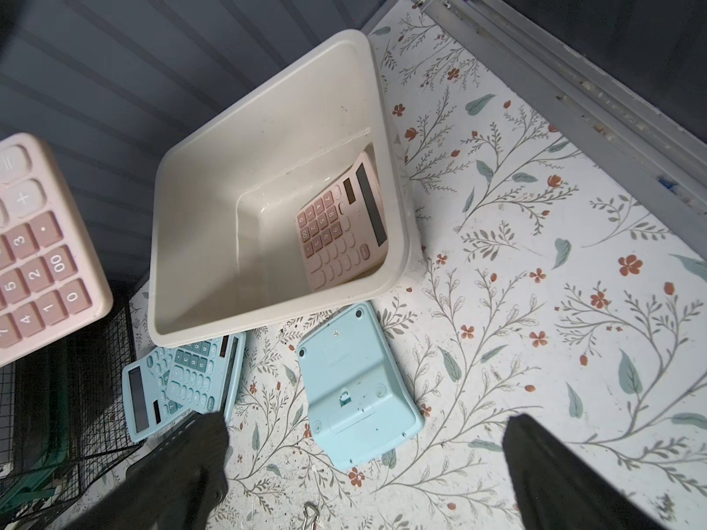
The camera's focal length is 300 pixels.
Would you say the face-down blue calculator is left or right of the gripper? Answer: Left, I think.
